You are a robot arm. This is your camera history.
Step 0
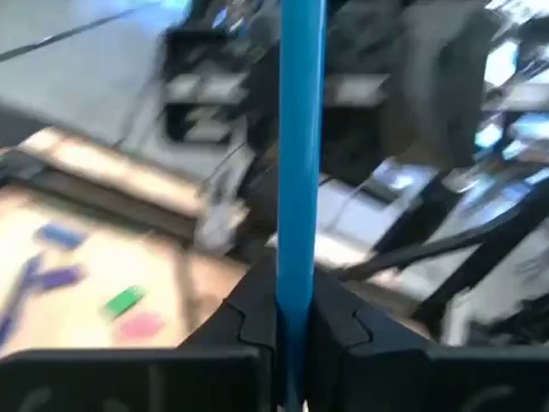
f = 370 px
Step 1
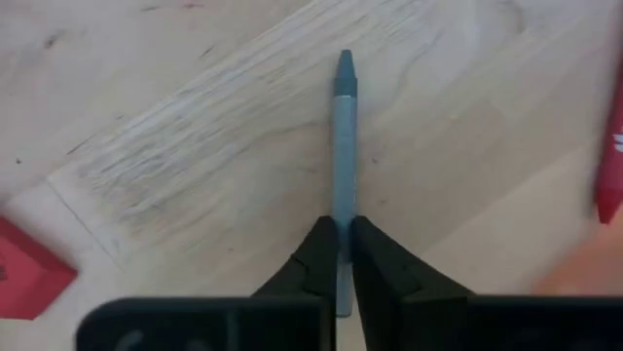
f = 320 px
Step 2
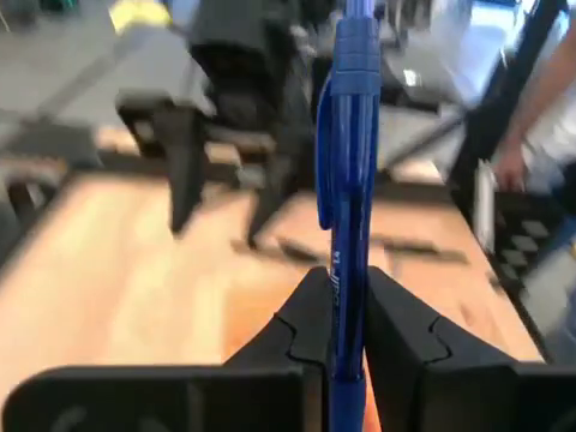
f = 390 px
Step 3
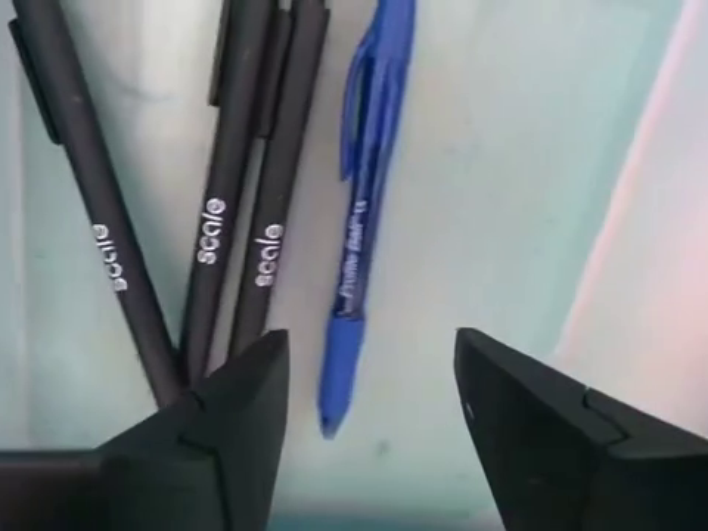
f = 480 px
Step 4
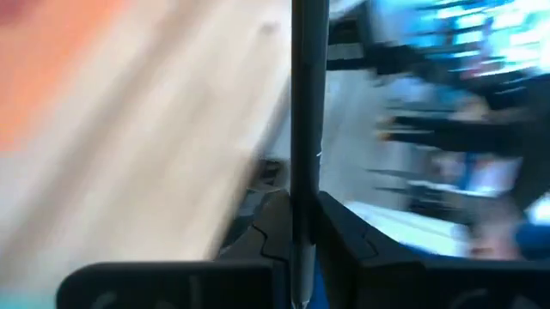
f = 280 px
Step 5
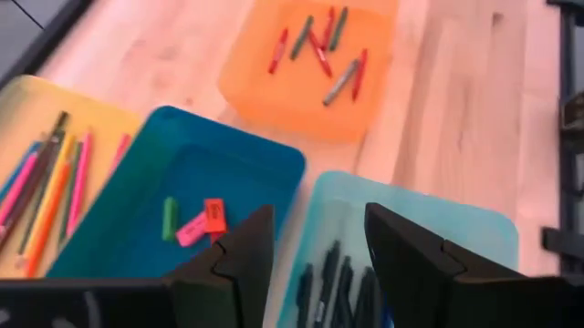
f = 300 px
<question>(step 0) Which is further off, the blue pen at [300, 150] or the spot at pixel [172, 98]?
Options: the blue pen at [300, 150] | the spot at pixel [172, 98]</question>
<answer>the spot at pixel [172, 98]</answer>
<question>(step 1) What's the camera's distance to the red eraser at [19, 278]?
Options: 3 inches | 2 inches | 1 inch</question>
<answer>3 inches</answer>
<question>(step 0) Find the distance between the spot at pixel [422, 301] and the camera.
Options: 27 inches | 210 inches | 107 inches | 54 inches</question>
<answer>27 inches</answer>
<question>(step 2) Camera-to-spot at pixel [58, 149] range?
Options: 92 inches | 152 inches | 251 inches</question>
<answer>92 inches</answer>
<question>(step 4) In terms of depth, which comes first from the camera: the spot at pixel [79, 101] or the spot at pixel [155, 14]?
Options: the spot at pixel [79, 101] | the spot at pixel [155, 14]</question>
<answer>the spot at pixel [79, 101]</answer>
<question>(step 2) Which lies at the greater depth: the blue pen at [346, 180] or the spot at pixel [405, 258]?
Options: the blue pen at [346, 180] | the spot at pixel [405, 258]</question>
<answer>the spot at pixel [405, 258]</answer>
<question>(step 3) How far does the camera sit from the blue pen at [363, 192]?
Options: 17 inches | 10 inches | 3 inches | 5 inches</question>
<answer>5 inches</answer>
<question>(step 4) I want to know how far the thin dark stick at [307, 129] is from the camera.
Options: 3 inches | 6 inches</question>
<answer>3 inches</answer>
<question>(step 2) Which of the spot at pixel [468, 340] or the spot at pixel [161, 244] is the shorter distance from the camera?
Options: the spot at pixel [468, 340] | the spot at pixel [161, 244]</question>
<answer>the spot at pixel [468, 340]</answer>
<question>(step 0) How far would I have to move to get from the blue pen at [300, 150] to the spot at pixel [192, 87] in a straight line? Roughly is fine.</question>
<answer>5 inches</answer>
